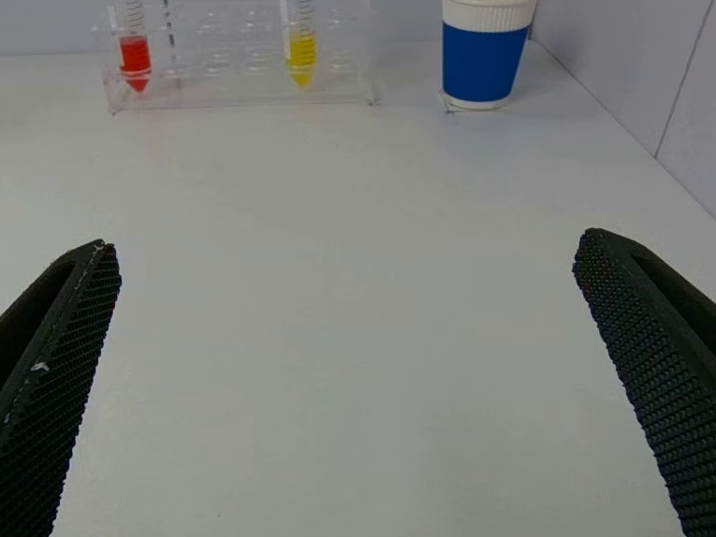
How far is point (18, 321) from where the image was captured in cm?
9.2

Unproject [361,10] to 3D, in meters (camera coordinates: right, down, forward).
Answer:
(0.002, -0.274, 0.655)

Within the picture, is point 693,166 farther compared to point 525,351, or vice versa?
point 693,166

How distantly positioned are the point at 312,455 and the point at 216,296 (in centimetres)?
11.8

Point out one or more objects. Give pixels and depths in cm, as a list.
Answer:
- yellow tube (301, 36): 51.5 cm

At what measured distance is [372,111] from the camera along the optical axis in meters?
0.533

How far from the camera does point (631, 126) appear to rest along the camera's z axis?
0.502 m

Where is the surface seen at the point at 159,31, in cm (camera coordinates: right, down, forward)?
(-22.0, -26.2, 65.8)

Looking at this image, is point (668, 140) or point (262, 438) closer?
point (262, 438)

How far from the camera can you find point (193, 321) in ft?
1.029

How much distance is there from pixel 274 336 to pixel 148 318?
0.228 ft

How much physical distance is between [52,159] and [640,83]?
457mm

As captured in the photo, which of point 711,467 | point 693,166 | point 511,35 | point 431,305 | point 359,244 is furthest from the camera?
point 511,35

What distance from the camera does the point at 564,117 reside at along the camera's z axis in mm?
529

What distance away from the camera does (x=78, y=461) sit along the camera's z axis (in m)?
0.242

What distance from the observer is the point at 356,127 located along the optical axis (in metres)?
0.505

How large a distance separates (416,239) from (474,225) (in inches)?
1.62

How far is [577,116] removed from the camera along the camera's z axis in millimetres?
529
